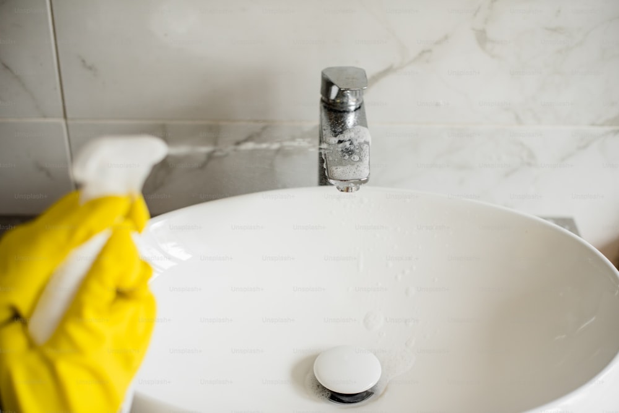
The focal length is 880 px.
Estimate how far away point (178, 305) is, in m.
0.909
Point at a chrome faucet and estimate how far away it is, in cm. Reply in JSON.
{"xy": [343, 129], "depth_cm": 91.6}
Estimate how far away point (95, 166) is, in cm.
68.6
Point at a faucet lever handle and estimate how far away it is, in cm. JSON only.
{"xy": [343, 87], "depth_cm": 90.3}
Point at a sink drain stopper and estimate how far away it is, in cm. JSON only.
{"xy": [348, 373], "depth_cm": 87.4}
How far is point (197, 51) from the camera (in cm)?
102.7
